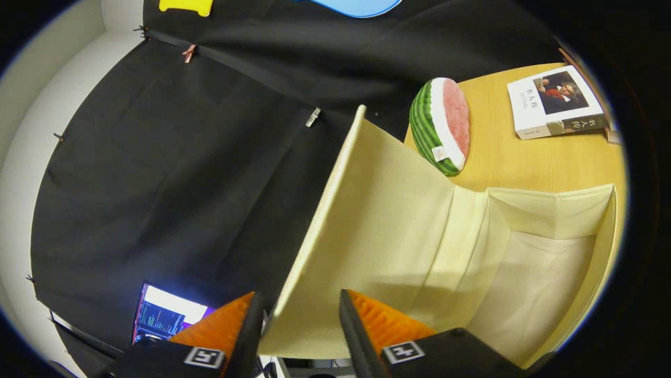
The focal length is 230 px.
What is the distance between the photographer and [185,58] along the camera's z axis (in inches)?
29.19

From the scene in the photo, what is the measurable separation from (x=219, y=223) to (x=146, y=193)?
35.1 centimetres

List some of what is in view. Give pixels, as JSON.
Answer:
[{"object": "pale yellow fabric lid", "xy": [371, 219]}]

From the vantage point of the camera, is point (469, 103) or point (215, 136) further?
point (215, 136)

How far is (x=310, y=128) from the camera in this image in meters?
0.987

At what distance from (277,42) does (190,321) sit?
120.4cm

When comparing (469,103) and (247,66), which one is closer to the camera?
(469,103)

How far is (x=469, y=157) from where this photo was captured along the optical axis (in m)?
0.473

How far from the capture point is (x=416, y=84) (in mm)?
715

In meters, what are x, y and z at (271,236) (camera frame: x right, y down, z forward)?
(-0.266, 0.225, 0.901)

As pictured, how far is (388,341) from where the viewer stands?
7.7 centimetres

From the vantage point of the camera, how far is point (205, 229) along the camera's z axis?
0.784 metres

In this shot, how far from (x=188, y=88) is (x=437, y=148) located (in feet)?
3.288

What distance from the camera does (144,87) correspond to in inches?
26.22

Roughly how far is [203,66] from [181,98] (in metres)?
0.213

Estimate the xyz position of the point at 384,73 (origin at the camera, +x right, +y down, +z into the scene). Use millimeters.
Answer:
(196, -482, 724)

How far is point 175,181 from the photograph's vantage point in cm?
73.4

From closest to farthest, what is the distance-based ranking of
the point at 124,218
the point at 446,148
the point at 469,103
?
the point at 446,148
the point at 469,103
the point at 124,218
